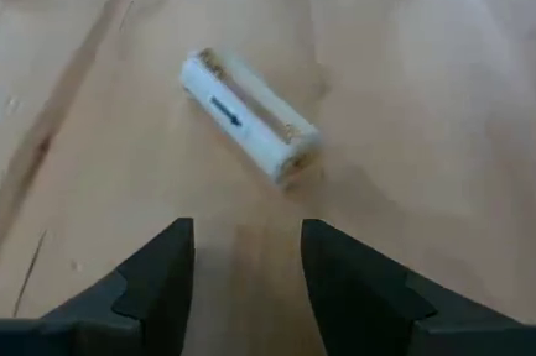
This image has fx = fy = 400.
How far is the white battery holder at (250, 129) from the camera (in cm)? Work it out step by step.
Actual span ≈ 2.0 cm
Edge pixels: (225, 132), (269, 86)
Span in the image = sqrt((269 - 225)^2 + (132 - 86)^2) = 64 px
Distance from the camera = focal length * actual span / span in the image = 400 * 2.0 / 64 = 12.5 cm
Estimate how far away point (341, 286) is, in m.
0.08
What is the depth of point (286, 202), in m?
0.12
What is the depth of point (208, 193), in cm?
12.3
